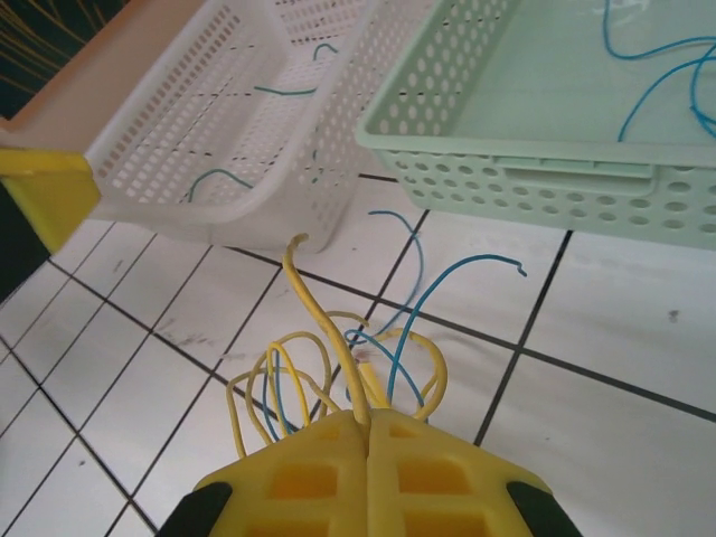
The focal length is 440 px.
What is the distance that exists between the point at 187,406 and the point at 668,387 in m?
0.303

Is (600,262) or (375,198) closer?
(600,262)

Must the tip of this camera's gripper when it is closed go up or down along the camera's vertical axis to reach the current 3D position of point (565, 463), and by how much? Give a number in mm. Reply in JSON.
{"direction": "down", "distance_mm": 55}

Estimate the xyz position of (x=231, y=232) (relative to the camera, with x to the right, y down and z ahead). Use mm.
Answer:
(-94, -30, 327)

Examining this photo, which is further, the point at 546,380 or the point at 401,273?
the point at 401,273

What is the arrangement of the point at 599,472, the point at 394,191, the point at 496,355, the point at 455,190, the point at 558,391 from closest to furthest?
the point at 599,472 < the point at 558,391 < the point at 496,355 < the point at 455,190 < the point at 394,191

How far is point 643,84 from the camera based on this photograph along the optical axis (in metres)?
0.295

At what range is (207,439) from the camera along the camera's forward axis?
0.305 m

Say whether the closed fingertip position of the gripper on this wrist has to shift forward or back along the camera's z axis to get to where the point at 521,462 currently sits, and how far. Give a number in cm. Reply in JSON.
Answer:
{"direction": "forward", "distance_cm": 12.1}

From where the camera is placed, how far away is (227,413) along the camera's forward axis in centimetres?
31.0

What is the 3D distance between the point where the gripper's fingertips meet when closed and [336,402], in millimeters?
190

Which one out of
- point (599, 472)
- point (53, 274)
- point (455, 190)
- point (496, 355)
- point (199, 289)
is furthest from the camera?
point (53, 274)

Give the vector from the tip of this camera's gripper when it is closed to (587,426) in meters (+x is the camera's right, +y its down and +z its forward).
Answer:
(0.108, 0.039, 0.117)

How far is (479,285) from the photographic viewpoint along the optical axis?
27.5 cm

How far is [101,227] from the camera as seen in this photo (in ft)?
1.804

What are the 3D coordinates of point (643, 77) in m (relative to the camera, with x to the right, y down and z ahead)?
(0.195, -0.133, 0.298)

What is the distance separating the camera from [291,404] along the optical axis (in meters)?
0.290

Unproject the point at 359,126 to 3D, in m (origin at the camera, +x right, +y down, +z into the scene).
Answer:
(0.001, -0.091, 0.276)

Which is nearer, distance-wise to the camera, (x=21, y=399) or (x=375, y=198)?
(x=375, y=198)

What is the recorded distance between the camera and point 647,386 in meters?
0.208

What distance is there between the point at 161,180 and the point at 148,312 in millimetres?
142

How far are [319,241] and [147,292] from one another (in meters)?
0.204

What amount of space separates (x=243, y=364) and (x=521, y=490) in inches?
11.38

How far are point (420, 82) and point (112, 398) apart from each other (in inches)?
13.92

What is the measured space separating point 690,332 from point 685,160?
90 millimetres

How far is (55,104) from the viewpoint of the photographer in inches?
24.35

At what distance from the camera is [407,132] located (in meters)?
0.310
